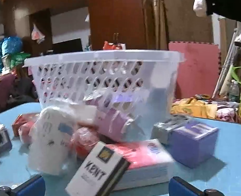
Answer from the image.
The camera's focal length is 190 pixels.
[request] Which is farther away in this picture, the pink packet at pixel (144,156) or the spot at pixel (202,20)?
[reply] spot at pixel (202,20)
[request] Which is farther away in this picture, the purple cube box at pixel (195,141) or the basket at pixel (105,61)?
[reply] basket
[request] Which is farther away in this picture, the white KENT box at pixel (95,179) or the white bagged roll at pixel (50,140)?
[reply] white bagged roll
